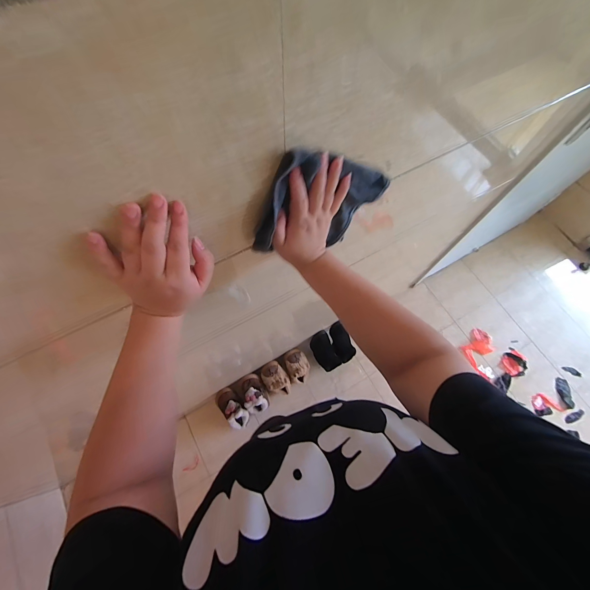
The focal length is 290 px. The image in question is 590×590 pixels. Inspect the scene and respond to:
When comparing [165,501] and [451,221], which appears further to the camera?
[451,221]

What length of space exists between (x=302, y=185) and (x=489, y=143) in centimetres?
223.0

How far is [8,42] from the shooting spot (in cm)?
15.0

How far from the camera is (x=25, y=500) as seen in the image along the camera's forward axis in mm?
1141

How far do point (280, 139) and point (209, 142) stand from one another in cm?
7.4

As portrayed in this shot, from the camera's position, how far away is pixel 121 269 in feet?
0.98

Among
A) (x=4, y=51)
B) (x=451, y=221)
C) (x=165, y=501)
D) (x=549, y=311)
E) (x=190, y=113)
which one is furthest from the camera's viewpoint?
(x=549, y=311)

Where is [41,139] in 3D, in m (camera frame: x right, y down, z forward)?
(-0.168, -0.103, 0.191)

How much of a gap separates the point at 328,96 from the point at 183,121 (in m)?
0.14

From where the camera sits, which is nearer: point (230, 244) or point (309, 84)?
point (309, 84)

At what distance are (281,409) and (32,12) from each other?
4.753 ft

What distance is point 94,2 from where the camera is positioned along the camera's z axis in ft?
0.51

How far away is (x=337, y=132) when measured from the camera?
32.6 centimetres

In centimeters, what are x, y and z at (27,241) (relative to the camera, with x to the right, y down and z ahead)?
(-23.3, -4.6, 25.1)

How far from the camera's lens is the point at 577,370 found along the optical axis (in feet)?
5.34

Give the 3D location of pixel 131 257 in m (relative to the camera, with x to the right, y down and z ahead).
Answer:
(-0.165, -0.037, 0.290)

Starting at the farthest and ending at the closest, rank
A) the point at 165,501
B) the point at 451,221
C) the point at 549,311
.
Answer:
the point at 549,311
the point at 451,221
the point at 165,501

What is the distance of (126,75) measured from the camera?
0.611 ft

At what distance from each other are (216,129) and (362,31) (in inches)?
5.88

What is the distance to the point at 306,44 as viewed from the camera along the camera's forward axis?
23.0 cm

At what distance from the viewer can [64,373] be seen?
5.135 feet

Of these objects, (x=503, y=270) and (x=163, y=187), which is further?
(x=503, y=270)

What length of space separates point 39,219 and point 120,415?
217 mm
